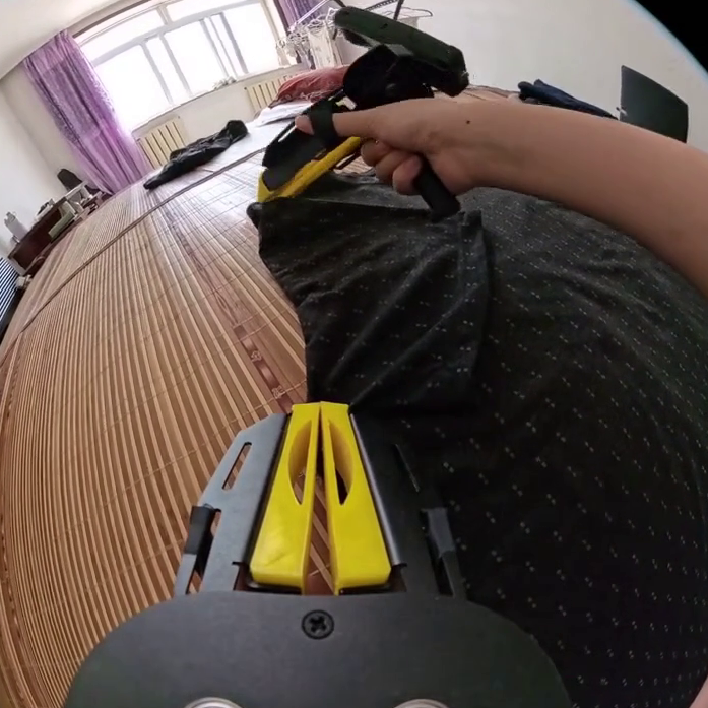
Is the distance from the camera to the spot at pixel [464, 465] smaller than the distance from the camera to the spot at pixel [131, 228]? True or false? True
For the spot at pixel [557, 533] and the spot at pixel [271, 293], whose distance to the camera is larger? The spot at pixel [271, 293]
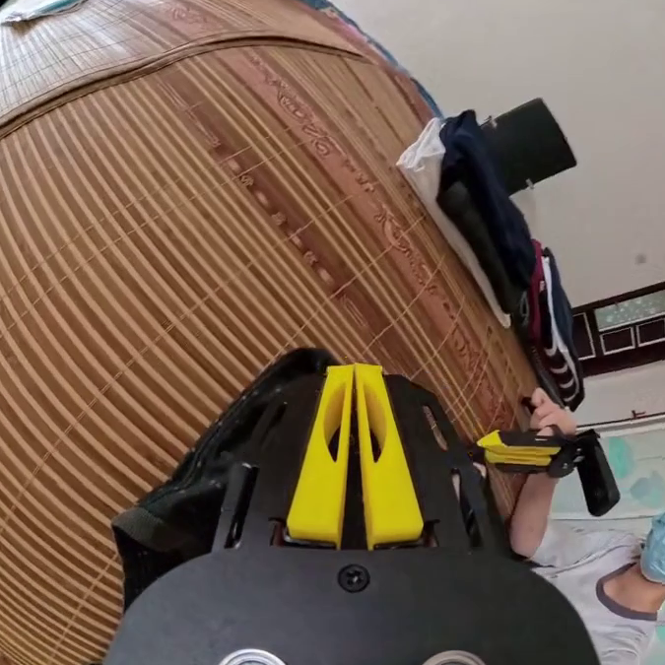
Is the distance from the camera to the spot at pixel [290, 299] smaller than the distance from the camera to the spot at pixel [497, 215]? True or false? True
For the spot at pixel [196, 213] and the spot at pixel [267, 512], whose distance to the camera is larger? The spot at pixel [196, 213]
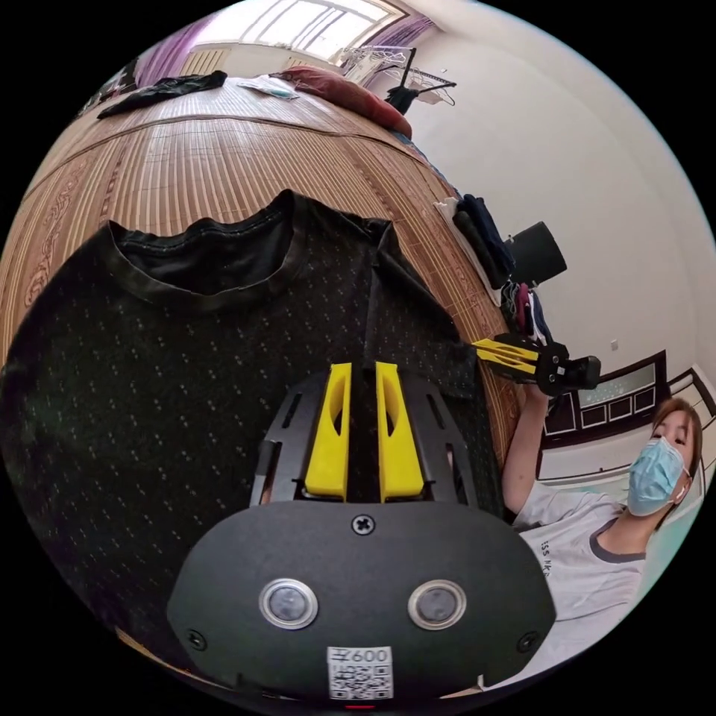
Is the distance from the camera to the spot at pixel [194, 459] smaller than the distance from the camera to the spot at pixel [254, 238]? True or false? True
For the spot at pixel [390, 202] and the spot at pixel [444, 218], whose distance to the camera is larger? The spot at pixel [444, 218]
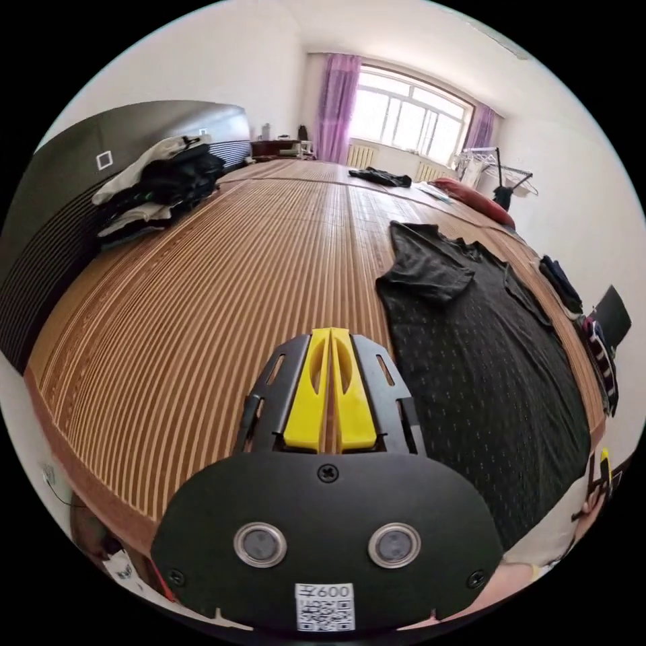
Is the distance from the camera to the spot at pixel [238, 227] smaller than the distance from the camera to the spot at pixel [450, 376]? True or false? False
For the spot at pixel [235, 188] and the spot at pixel [272, 347], whose distance to the camera is larger? The spot at pixel [235, 188]
